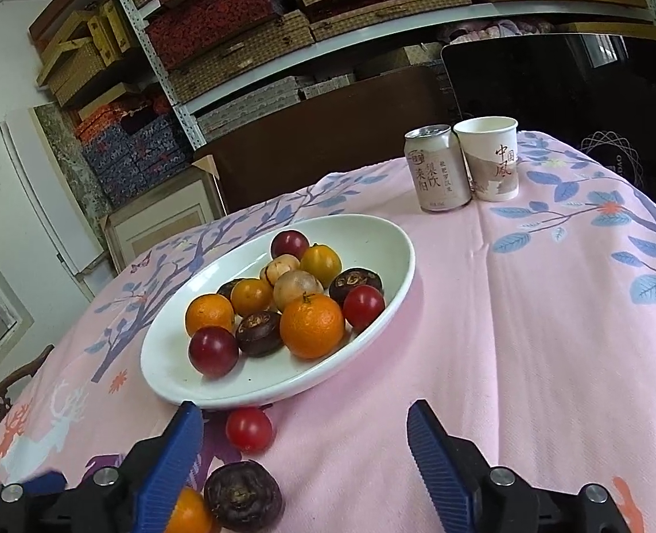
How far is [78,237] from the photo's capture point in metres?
1.299

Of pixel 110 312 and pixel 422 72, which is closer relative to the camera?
pixel 110 312

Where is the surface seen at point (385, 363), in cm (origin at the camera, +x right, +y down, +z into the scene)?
(3.9, 6.4, 22.6)

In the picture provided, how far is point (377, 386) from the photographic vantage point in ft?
0.695

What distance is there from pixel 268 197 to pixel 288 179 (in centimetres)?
10.1

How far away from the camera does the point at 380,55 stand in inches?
42.43

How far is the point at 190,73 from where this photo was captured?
3.507ft

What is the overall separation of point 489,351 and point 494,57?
0.997 m

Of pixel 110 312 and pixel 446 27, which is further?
pixel 446 27

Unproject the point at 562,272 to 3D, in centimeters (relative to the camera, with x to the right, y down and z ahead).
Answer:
(17.5, -0.2, 22.2)

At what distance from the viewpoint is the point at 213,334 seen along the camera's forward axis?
0.811 feet

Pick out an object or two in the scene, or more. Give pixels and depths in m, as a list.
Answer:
- paper cup (491,159): 0.330 m
- tablecloth (563,360): 0.166 m
- can (437,171): 0.360 m
- plate (190,377): 0.269 m

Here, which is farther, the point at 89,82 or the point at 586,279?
the point at 89,82

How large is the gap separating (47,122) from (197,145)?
81.3 centimetres

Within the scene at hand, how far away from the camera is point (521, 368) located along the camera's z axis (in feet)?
0.579

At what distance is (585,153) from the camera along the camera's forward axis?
87.2cm

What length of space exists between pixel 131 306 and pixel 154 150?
3.587ft

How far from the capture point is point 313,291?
274 mm
